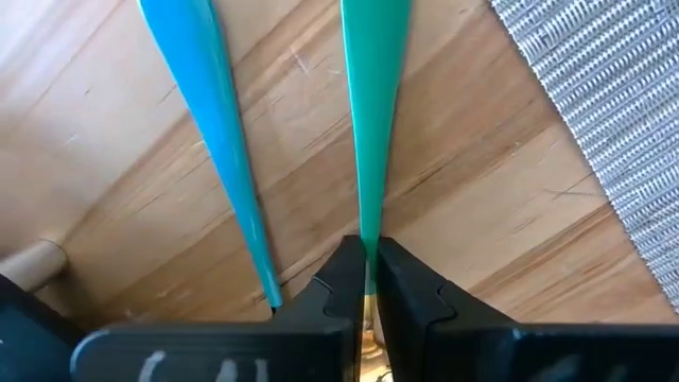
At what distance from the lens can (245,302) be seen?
0.422ft

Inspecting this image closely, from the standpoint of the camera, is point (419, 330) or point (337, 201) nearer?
point (419, 330)

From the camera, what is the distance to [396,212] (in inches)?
4.54

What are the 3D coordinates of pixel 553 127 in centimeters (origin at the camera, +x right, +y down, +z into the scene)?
(6.6, -2.1, 10.6)

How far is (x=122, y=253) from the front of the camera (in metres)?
0.12

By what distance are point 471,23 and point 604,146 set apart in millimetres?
58

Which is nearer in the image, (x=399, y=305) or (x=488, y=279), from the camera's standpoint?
(x=399, y=305)

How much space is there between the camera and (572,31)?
0.316ft

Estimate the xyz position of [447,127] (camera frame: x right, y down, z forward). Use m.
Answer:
(0.032, -0.021, 0.106)

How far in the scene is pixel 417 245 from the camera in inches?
4.69

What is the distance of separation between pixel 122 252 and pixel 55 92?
0.183 feet

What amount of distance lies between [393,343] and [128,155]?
100mm

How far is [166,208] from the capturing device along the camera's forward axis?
11.8 centimetres

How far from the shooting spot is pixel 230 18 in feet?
0.32

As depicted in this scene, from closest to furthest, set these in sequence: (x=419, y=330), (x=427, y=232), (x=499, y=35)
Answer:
(x=419, y=330), (x=499, y=35), (x=427, y=232)

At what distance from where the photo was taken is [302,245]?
12.0 centimetres

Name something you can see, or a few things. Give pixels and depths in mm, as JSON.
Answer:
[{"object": "small pale peg", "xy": [32, 263], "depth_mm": 115}, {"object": "green utensil", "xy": [371, 117], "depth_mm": 103}, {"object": "blue utensil", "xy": [208, 138], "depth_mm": 105}]

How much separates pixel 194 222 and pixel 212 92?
0.152 ft
